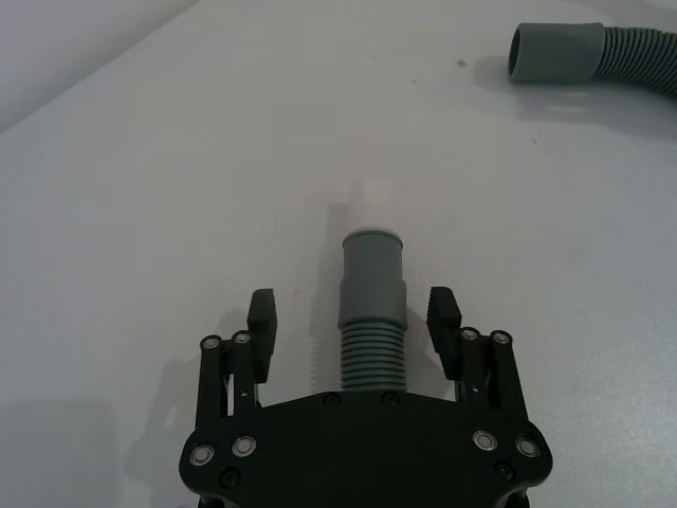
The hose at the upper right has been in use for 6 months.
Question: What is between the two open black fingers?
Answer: A grey-green ribbed hose end

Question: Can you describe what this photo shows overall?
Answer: A black two-fingered gripper reaches over a plain, pale surface with a few dark specks on it. A grey-green ribbed hose end with a smooth collar lies between its open fingers. Another similar hose end enters from the upper right.

Question: Tell me which of pixel (162, 435) and pixel (204, 437) is more distant from the lens.
Answer: pixel (162, 435)

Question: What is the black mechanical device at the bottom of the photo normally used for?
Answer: Gripping and picking up objects

Question: Give me the range from the camera to pixel (77, 55). Give it in m. Just the number.
Answer: 0.276

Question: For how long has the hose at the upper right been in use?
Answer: It has been in use for 6 months.

